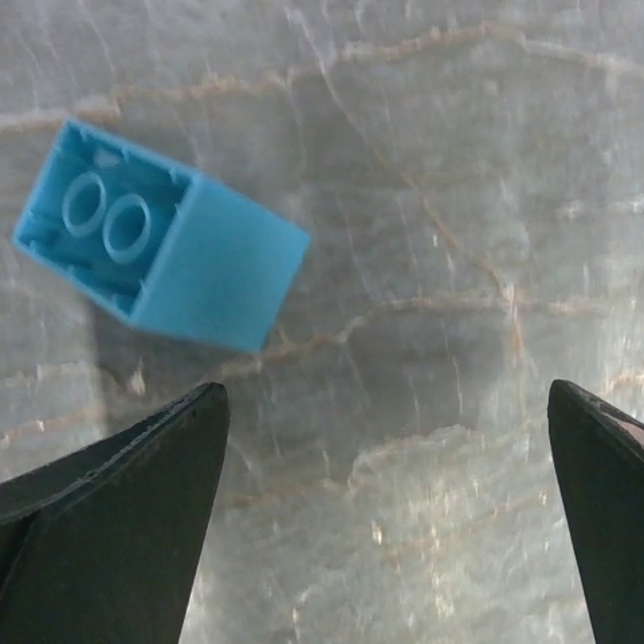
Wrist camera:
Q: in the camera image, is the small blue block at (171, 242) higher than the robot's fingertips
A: Yes.
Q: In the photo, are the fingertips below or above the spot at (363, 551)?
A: The fingertips appear above the spot at (363, 551) in the photo.
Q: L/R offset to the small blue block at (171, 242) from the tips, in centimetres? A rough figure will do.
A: From here, 4 cm to the left.
